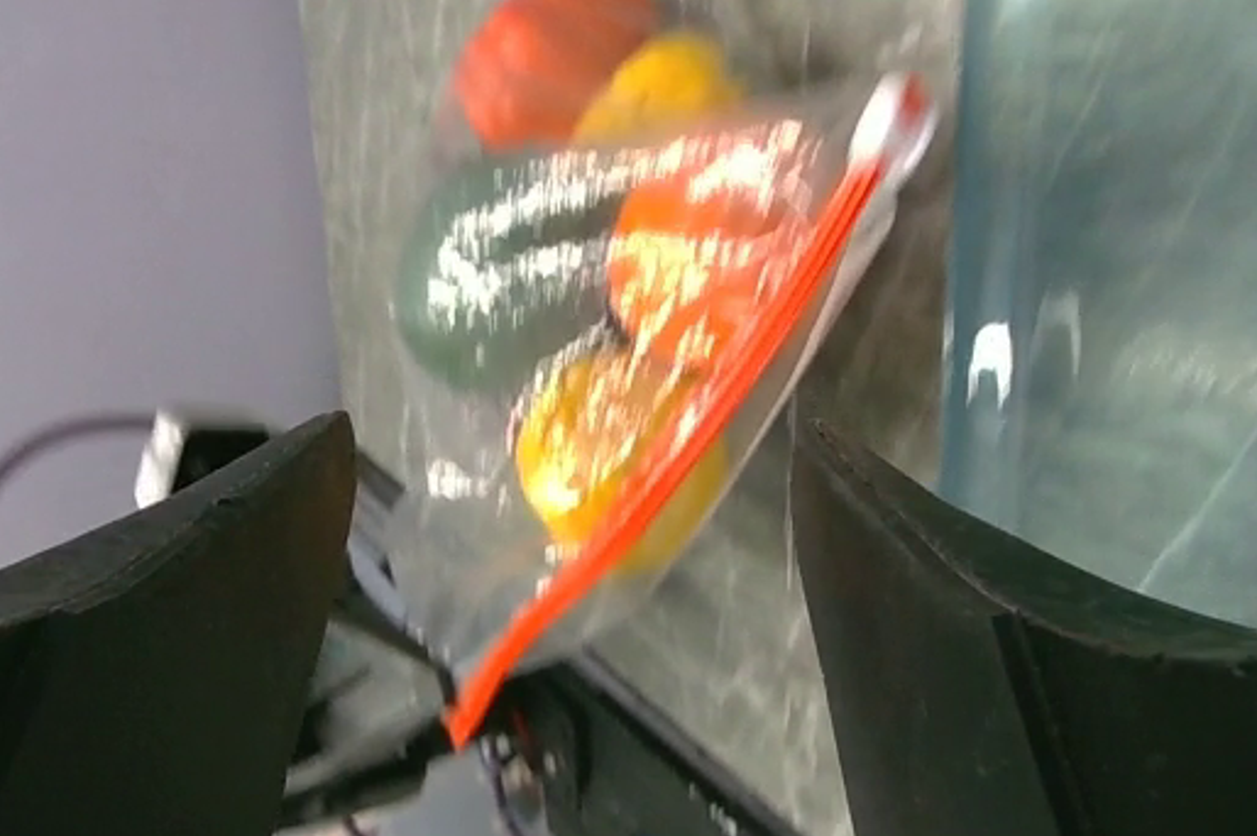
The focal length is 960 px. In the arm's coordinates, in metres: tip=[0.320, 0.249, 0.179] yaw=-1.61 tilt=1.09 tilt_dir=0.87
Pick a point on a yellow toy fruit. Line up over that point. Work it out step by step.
Yellow toy fruit: pixel (676, 79)
Spot straight below the gripper: (1146, 284)
Gap right in the image ≈ -0.119 m
Gap up in the image ≈ 0.045 m
Image right, in the arm's axes = (cos(yaw), sin(yaw)) = (cos(-1.61), sin(-1.61)) = (-0.039, -0.999)
Image up, in the arm's axes = (-sin(yaw), cos(yaw)) = (0.999, -0.039)
Move = gap right * image right + gap up * image up = -0.119 * (-0.039, -0.999) + 0.045 * (0.999, -0.039) = (0.050, 0.117) m
New position = tip + move = (0.320, 0.249) + (0.050, 0.117) = (0.370, 0.366) m
Distance to move = sqrt(0.050^2 + 0.117^2) = 0.127 m
Lined up before moving (within 0.02 m)? 0.127 >= 0.02, so no
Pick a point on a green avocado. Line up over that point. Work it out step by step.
Green avocado: pixel (509, 240)
Spot straight below the gripper: (1146, 284)
Gap right in the image ≈ -0.117 m
Gap up in the image ≈ 0.002 m
Image right, in the arm's axes = (cos(yaw), sin(yaw)) = (cos(-1.61), sin(-1.61)) = (-0.039, -0.999)
Image up, in the arm's axes = (-sin(yaw), cos(yaw)) = (0.999, -0.039)
Move = gap right * image right + gap up * image up = -0.117 * (-0.039, -0.999) + 0.002 * (0.999, -0.039) = (0.007, 0.117) m
New position = tip + move = (0.320, 0.249) + (0.007, 0.117) = (0.327, 0.366) m
Distance to move = sqrt(0.007^2 + 0.117^2) = 0.117 m
Lined up before moving (within 0.02 m)? 0.117 >= 0.02, so no
